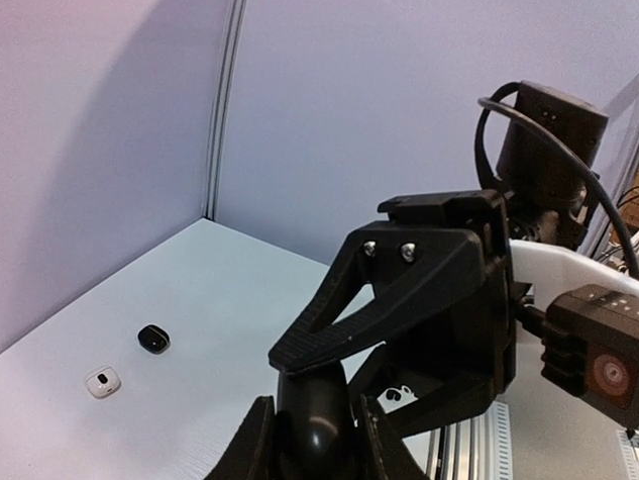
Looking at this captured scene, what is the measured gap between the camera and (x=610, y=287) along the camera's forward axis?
3.65 inches

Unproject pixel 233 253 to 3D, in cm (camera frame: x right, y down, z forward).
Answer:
(-21.3, 3.3, 83.6)

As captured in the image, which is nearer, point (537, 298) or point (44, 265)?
point (537, 298)

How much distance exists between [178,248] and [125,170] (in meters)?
0.249

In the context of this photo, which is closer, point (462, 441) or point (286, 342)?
point (286, 342)

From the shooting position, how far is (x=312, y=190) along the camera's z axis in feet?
2.852

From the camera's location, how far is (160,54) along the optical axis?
0.572 metres

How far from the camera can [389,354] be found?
0.170 m

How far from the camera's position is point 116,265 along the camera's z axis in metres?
0.673

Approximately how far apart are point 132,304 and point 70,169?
0.283 metres

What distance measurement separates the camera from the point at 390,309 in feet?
0.354

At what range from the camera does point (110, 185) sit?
1.918ft

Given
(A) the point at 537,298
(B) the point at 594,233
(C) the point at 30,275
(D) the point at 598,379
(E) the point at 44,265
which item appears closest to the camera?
(D) the point at 598,379

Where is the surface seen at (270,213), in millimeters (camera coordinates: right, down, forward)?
(-136, -72, 937)

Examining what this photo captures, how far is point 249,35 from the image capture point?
2.469 feet

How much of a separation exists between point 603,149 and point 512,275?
2.495ft

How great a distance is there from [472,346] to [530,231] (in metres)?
0.085

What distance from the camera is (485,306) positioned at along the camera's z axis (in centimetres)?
12.5

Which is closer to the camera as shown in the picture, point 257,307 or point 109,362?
point 109,362

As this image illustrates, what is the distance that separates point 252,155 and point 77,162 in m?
0.477

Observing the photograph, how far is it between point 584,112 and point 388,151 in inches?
25.83

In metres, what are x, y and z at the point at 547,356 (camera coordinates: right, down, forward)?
(0.086, 0.044, 0.105)

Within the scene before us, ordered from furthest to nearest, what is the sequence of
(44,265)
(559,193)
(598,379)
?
(44,265)
(559,193)
(598,379)
